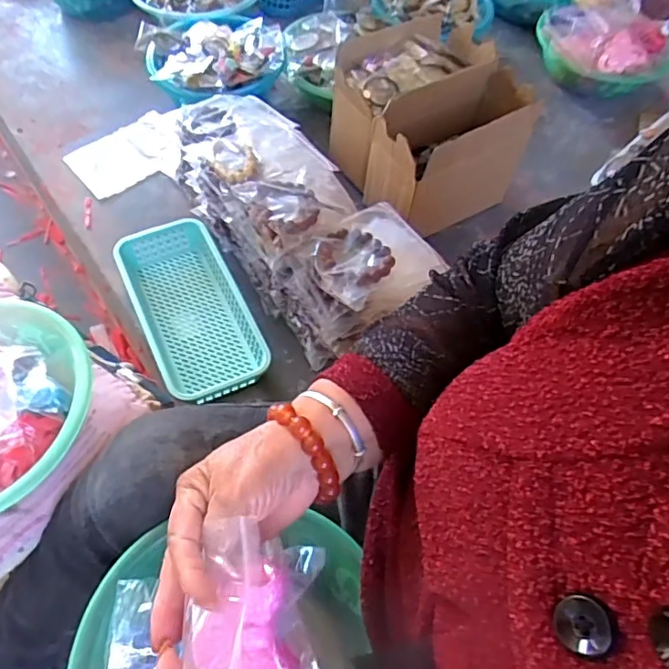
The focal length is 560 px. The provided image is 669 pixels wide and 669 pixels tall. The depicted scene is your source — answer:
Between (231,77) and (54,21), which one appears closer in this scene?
(231,77)

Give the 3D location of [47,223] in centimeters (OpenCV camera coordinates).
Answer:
(-55.8, -21.5, 106.4)

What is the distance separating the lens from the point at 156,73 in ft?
2.965

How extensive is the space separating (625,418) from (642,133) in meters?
0.880

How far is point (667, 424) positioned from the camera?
21.2cm

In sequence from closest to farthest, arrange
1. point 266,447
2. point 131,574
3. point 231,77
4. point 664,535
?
point 664,535, point 266,447, point 131,574, point 231,77

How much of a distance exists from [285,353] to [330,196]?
211 mm

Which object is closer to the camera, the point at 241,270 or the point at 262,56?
the point at 241,270

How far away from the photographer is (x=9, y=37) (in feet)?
3.523

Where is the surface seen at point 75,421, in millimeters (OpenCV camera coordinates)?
(-252, 85, 531)

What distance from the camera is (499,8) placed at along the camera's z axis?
1.174 metres

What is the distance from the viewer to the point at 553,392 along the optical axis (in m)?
0.268

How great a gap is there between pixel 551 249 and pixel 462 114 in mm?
586

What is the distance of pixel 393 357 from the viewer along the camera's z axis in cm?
38.7

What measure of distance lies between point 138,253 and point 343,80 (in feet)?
1.247

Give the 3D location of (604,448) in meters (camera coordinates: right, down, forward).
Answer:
(0.109, 0.046, 0.232)

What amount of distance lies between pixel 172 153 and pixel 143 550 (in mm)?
669

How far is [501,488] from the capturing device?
0.882 feet

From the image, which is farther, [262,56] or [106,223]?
[262,56]

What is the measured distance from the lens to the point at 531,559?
0.243m

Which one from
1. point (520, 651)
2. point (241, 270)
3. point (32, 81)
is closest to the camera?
point (520, 651)

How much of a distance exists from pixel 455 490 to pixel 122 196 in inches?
29.92

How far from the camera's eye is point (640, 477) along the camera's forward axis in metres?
0.220
